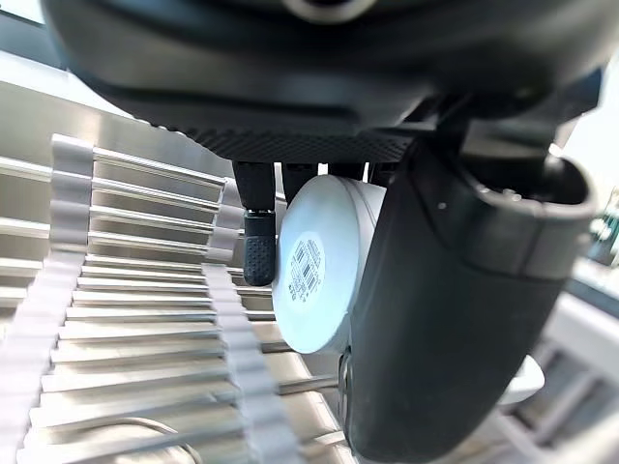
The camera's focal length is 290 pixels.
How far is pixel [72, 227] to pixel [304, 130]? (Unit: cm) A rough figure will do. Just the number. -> 27
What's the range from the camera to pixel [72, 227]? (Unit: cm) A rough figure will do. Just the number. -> 24
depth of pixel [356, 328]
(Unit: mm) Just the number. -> 71
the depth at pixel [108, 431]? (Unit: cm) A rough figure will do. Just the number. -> 15
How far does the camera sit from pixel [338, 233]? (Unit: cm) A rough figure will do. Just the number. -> 8
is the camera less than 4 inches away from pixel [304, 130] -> Yes.
